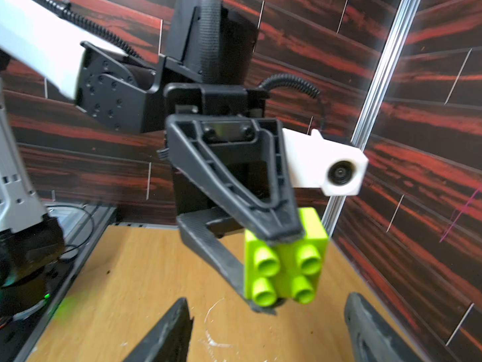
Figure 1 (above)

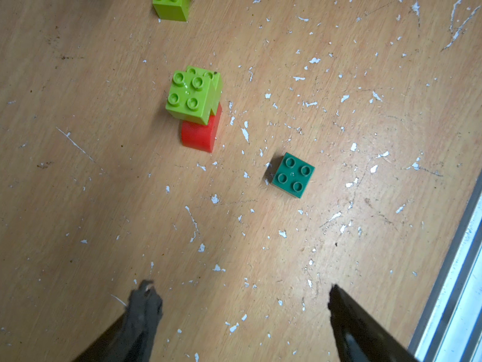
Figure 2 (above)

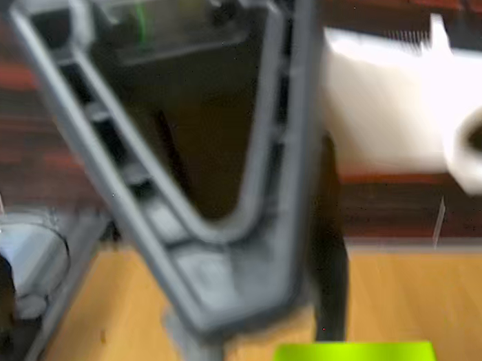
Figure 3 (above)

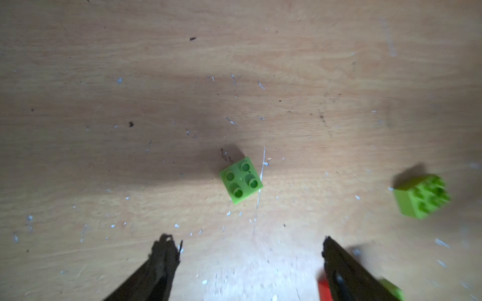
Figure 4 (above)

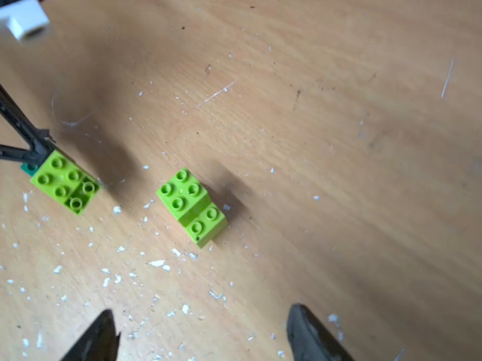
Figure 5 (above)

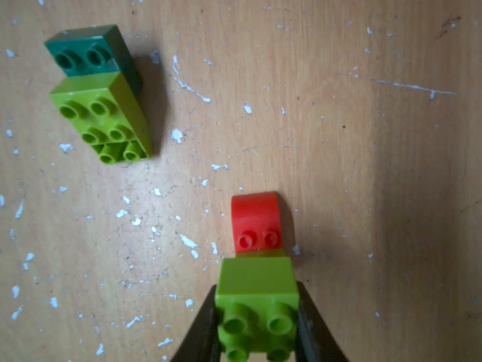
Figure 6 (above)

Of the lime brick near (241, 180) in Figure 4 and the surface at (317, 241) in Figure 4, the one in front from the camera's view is the lime brick near (241, 180) in Figure 4.
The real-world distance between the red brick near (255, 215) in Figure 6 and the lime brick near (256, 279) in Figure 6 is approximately 2.1 inches.
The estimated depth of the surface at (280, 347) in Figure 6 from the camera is 3.1 inches.
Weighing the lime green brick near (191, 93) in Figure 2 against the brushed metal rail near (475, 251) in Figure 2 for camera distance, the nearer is the lime green brick.
